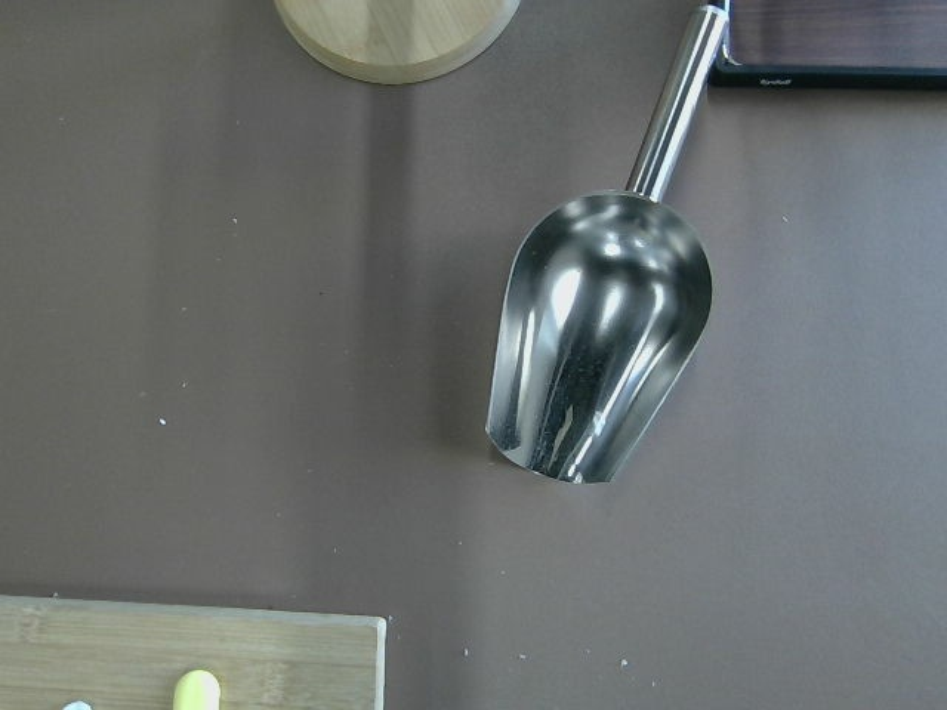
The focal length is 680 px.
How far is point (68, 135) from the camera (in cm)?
40.0
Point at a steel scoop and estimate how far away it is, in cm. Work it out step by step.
Pixel: (598, 342)
Edges: (565, 204), (711, 277)
Apparent span = √((711 − 565)² + (277 − 204)²) = 163 px
True span ≈ 7.7 cm
Depth = focal length × true span ÷ apparent span = 680 × 7.7 ÷ 163 = 32.1 cm
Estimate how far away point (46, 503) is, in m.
0.38
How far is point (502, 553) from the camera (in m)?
0.36
